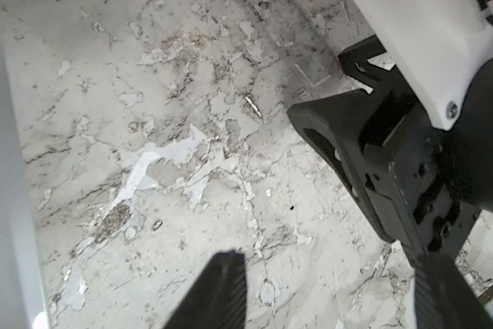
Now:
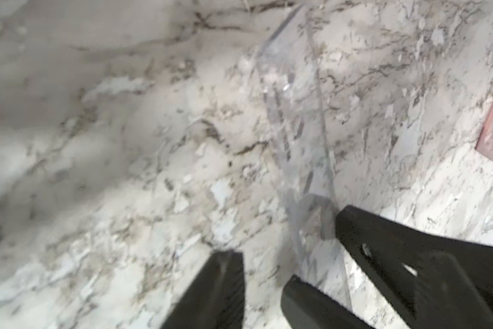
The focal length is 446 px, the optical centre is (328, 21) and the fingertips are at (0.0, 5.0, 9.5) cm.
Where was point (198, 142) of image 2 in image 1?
out of view
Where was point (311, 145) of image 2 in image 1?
[298, 7]
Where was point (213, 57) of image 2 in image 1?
out of view
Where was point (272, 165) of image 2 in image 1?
[277, 17]
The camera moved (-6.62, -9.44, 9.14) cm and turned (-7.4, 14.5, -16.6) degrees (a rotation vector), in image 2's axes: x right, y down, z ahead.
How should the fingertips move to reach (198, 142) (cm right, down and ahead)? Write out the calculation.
Same point in image 1: out of view, so can't triangulate
Depth: about 11.9 cm
Right of the camera: about -3.5 cm
Down from the camera: about 3.0 cm
From the fingertips = (right, down, depth) - fingertips = (-3.5, 3.0, 11.9) - (0.0, 5.0, 9.5) = (-3.5, -2.0, 2.4) cm
Between the fingers? no
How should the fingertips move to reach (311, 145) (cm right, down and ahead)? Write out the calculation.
Same point in image 1: (298, 7)
Lens distortion: small
With the camera's turn undone = (298, 7) rotated by (7.4, -14.5, 16.6) degrees = (195, -78)
Parallax in y = -78 - 145 = -223 px
Pixels from centre = -78 - 21 = -99 px
Depth = (focal length * move down - pixels from centre * move ahead) / parallax = (446 * (-9.44) - (-99) * 9.14) / (-223) = (-4210.24 - (-904.86)) / (-223) = -3305.38 / (-223) = 14.8 cm
Right of the camera: about -0.6 cm
Down from the camera: about 3.8 cm
From the fingertips = (right, down, depth) - fingertips = (-0.6, 3.8, 14.8) - (0.0, 5.0, 9.5) = (-0.6, -1.2, 5.3) cm
Between the fingers? no
